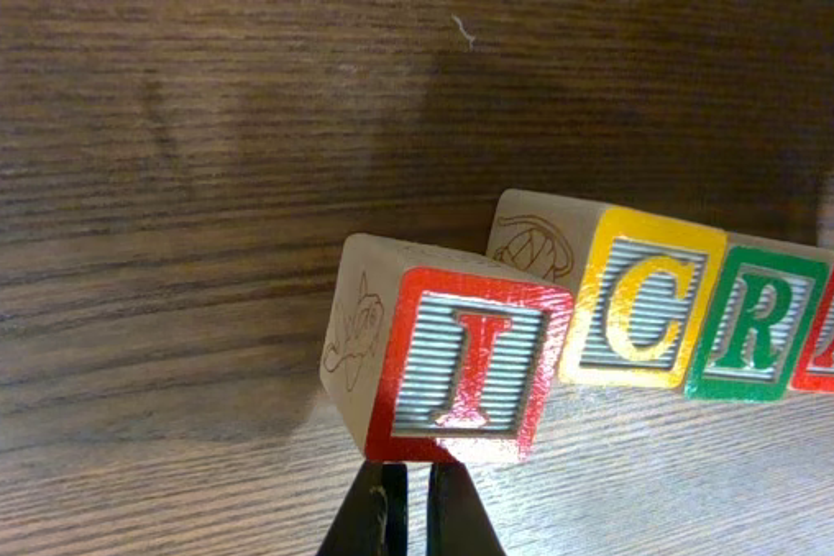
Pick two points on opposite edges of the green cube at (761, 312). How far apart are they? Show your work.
Real span ≈ 2.9 cm
Opposite edges: (733, 398), (781, 253)
Span in the image = √((781 − 733)² + (398 − 253)²) = 153 px
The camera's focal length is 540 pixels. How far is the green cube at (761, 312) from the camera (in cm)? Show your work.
Distance from the camera = focal length × real span ÷ span in the image = 540 × 2.9 ÷ 153 = 10.2 cm
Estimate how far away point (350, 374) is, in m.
0.087
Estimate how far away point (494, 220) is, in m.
0.109
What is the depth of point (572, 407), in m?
0.132
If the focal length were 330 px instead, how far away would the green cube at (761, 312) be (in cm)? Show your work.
Distance from the camera = focal length × real span ÷ span in the image = 330 × 2.9 ÷ 153 = 6.3 cm
